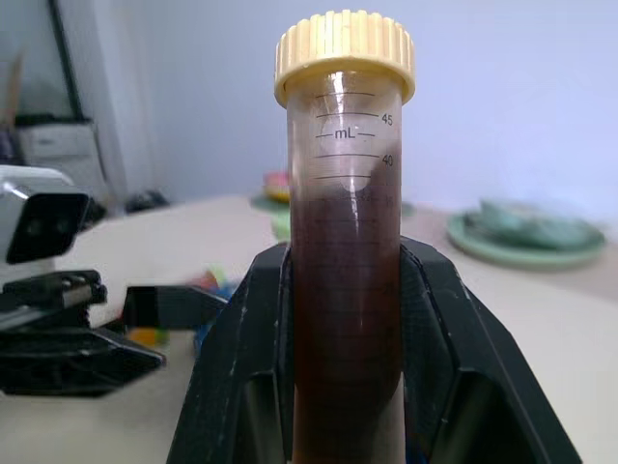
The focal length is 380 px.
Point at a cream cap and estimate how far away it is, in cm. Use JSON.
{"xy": [329, 43], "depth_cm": 7.9}
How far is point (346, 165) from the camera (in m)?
0.081
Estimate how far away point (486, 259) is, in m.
0.465
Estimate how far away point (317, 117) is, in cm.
8.2
